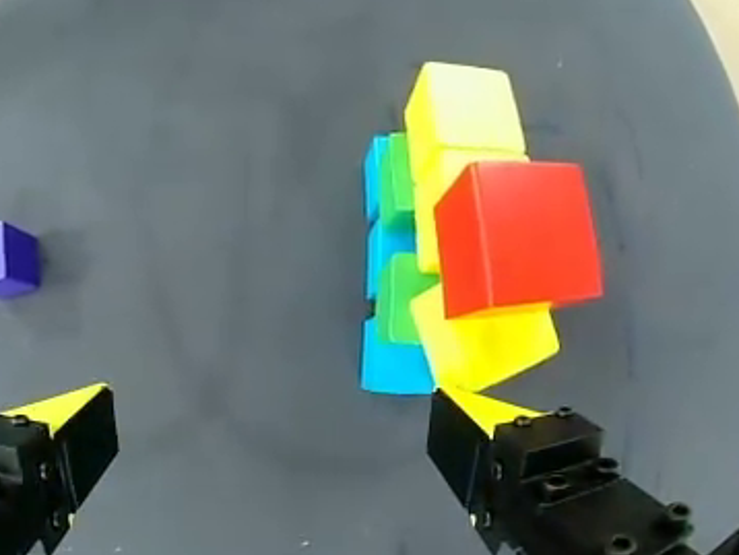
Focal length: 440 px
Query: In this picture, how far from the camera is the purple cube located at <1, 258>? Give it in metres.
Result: 0.149m
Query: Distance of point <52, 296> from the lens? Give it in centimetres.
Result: 17.8cm
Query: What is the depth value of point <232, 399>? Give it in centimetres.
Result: 18.2cm
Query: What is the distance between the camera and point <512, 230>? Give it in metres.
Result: 0.084m
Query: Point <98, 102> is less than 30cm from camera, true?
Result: yes
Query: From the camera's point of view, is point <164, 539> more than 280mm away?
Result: no
